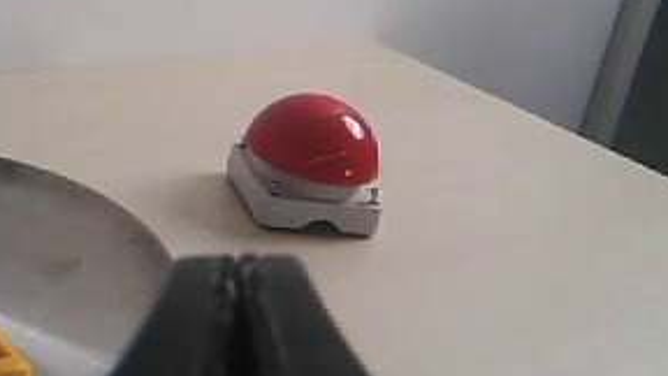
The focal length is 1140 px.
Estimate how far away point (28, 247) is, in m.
0.630
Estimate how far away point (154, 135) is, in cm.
83.4
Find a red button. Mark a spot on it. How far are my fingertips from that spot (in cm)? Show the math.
Where the fingertips would meet: at (246, 338), depth ≈ 12.0 cm
Red button: at (314, 138), depth ≈ 70.7 cm
Forward = object depth − fingertip depth = 70.7 − 12.0 = 58.7 cm
Right of the fingertips ≈ 5.1 cm
Down from the fingertips ≈ 3.3 cm
Total distance = √(forward² + right² + down²) = √(58.7² + 5.1² + 3.3²) = 59.0 cm
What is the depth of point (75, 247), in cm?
63.8
